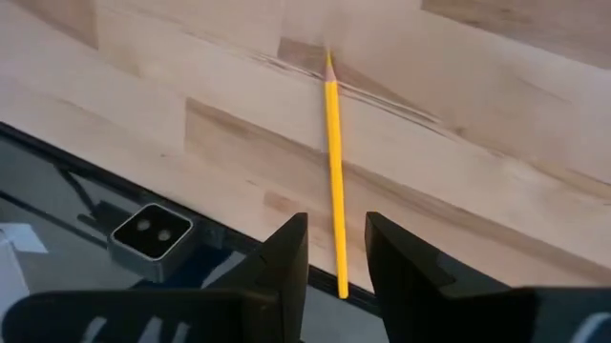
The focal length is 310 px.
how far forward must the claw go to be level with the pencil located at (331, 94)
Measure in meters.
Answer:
0.078 m
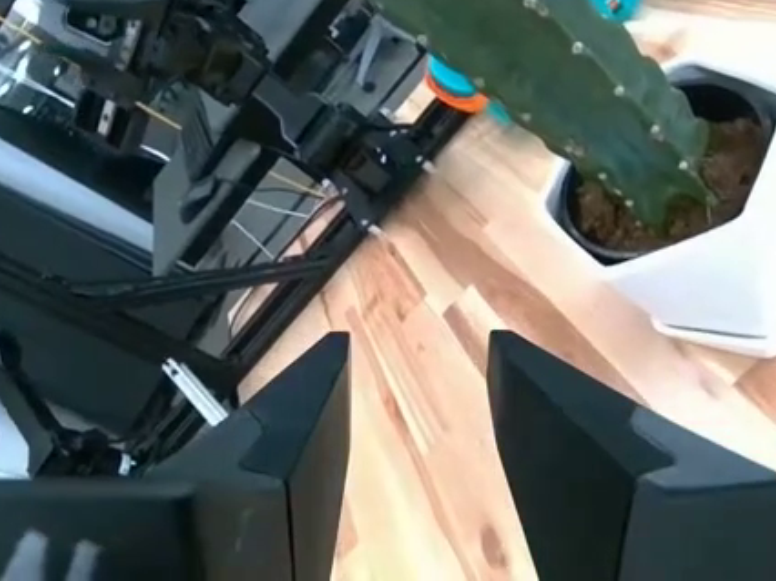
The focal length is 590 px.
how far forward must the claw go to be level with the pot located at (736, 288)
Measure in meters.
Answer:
0.182 m
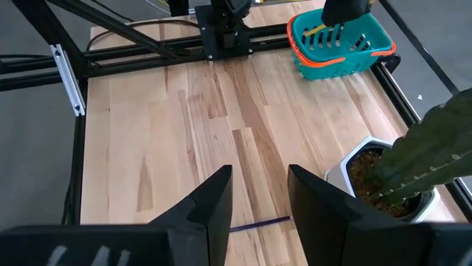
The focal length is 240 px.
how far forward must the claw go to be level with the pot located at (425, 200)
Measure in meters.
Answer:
0.195 m
